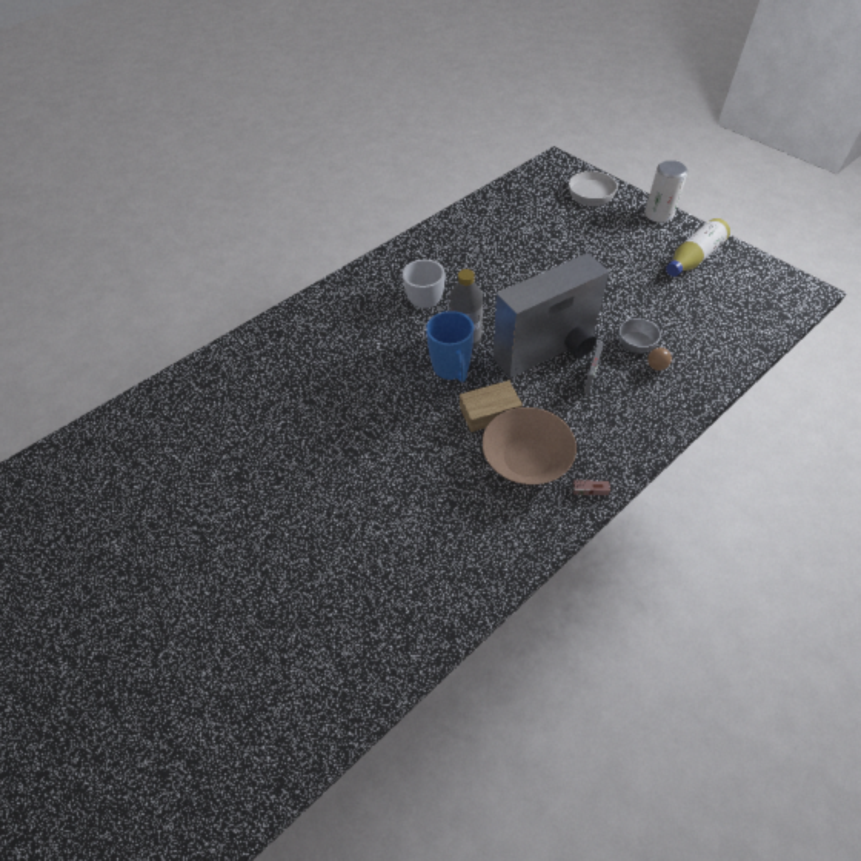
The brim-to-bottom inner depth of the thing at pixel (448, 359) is 4.0 inches.
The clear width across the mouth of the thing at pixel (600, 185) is 4.4 inches.
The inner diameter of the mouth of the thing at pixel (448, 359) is 3.1 inches.
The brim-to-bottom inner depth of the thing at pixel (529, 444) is 1.6 inches.
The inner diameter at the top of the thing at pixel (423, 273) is 3.1 inches.
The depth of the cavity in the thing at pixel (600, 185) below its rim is 0.8 inches.
